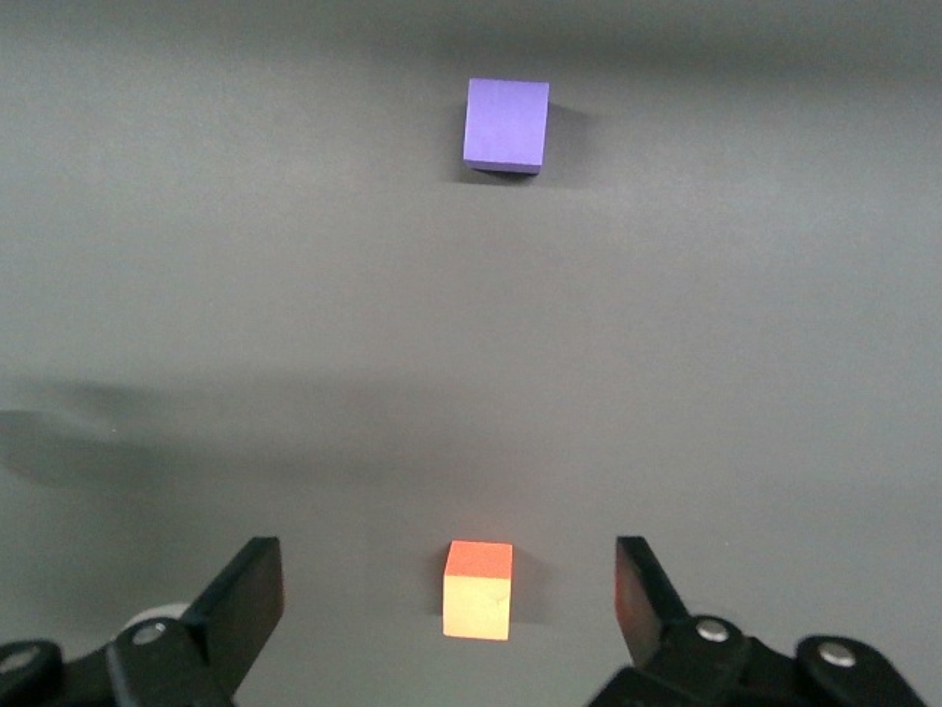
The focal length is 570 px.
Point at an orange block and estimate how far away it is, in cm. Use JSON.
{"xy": [476, 611], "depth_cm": 51.6}
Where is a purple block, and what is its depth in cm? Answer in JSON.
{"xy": [505, 124], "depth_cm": 43.6}
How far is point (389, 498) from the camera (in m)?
0.564
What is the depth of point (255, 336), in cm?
54.4
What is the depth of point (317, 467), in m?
0.564
